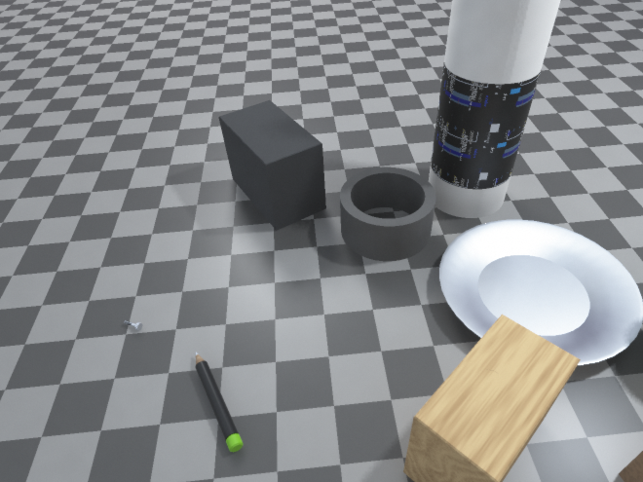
the pen at (218, 405) camera distance:
36.1 centimetres
d(pixel (567, 52), the plate at (543, 286)):
57.8 centimetres
depth reading for pixel (580, 479):
31.7 centimetres
the plate at (543, 286) camera distance:
43.8 centimetres
the box at (275, 163) camera range:
46.6 centimetres
depth of pixel (504, 279):
44.7 centimetres
